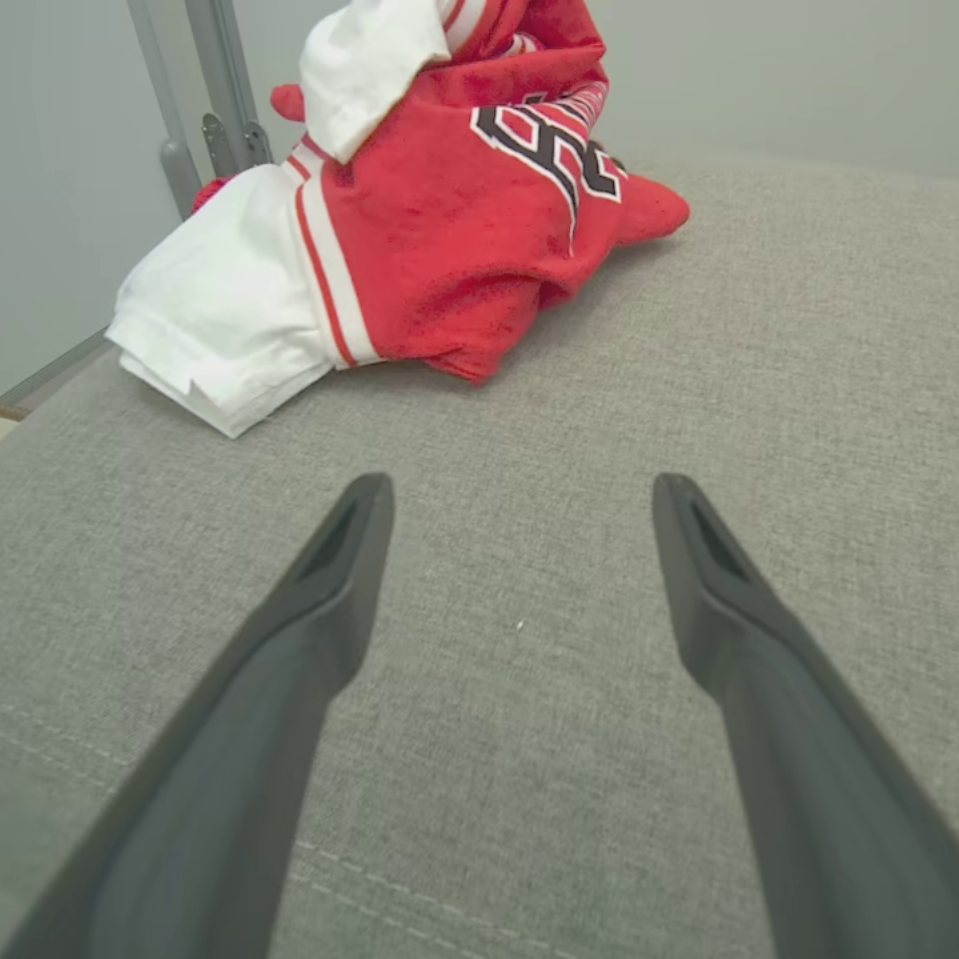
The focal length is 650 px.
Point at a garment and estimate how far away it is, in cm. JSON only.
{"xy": [377, 251], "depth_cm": 22.5}
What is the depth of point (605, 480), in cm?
20.9
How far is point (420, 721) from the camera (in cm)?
16.7
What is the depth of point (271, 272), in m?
0.24
